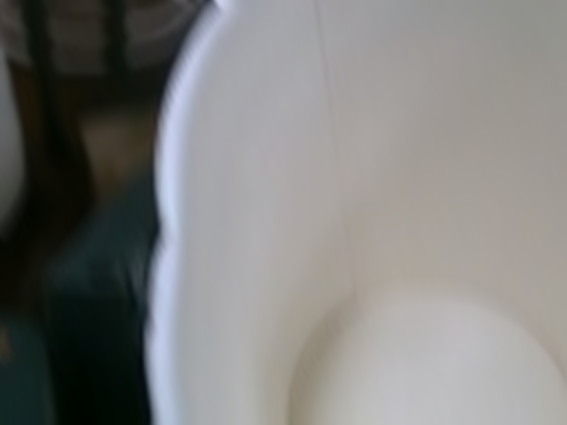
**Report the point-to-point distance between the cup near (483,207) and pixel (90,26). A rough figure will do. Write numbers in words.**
one hundred seventy-seven millimetres

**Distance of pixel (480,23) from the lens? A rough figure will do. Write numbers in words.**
ninety-two millimetres

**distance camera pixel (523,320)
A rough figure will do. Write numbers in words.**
one hundred twenty-five millimetres

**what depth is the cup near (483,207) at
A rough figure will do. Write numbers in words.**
one hundred sixteen millimetres

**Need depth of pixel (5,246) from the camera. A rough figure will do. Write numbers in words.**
two hundred thirty-one millimetres

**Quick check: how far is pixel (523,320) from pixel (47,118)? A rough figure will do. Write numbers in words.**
one hundred sixty-five millimetres

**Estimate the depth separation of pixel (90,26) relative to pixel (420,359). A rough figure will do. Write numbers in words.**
one hundred twenty-four millimetres

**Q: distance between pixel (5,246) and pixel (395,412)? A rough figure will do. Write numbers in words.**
one hundred forty-four millimetres

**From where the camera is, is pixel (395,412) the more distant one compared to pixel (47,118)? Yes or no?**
no

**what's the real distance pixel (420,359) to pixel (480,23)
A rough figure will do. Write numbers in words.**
sixty-two millimetres

